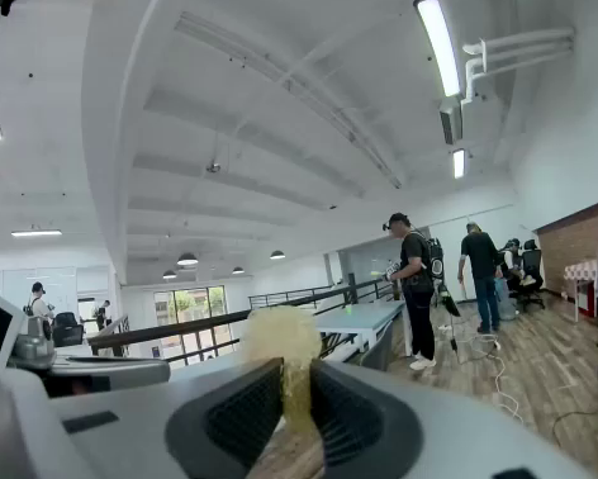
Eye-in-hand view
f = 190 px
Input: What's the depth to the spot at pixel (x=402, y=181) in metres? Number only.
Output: 4.77
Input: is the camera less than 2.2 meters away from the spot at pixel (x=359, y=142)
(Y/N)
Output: N
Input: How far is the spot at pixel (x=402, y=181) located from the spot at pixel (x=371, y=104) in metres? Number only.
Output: 2.85
